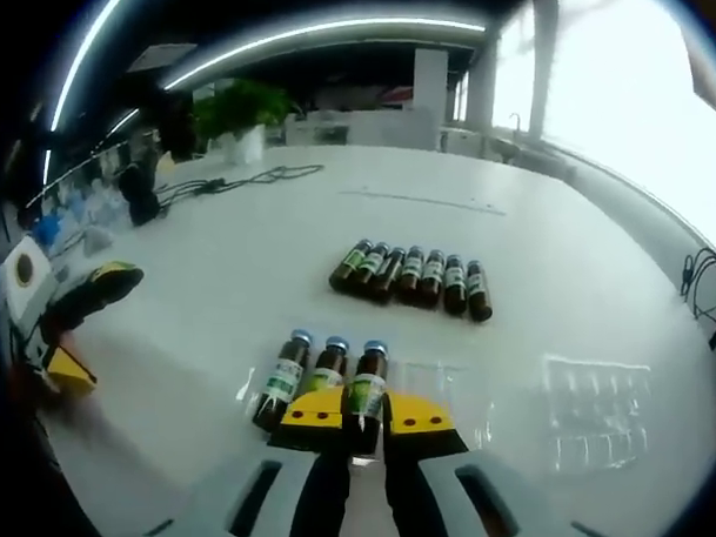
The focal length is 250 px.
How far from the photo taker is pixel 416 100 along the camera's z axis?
345.7 centimetres

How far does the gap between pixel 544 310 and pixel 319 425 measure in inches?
8.69

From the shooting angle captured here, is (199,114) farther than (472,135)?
No

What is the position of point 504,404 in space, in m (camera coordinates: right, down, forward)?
(0.092, 0.087, 0.121)

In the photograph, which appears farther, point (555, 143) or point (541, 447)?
point (555, 143)

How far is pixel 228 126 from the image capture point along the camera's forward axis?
2.013ft

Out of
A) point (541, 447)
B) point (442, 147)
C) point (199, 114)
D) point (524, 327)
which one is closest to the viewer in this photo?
point (541, 447)

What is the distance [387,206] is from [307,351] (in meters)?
0.284

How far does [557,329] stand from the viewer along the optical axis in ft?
0.539

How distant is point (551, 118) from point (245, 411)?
2356 millimetres

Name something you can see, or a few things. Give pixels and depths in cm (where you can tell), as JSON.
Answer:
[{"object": "dark medicine bottle", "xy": [365, 387], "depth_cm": 11.1}, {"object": "clear plastic box", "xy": [449, 387]}, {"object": "white table", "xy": [220, 252], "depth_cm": 28.0}, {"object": "potted plant", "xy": [238, 108], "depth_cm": 58.7}]

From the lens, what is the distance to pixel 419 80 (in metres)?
3.305

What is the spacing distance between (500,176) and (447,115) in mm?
3701

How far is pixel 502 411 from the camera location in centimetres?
11.7

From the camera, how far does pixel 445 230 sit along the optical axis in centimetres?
31.1

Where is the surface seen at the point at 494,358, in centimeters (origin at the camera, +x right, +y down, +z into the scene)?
(9.7, 6.5, 15.1)

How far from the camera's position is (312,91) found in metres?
3.521

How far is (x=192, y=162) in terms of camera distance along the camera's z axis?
1041 millimetres
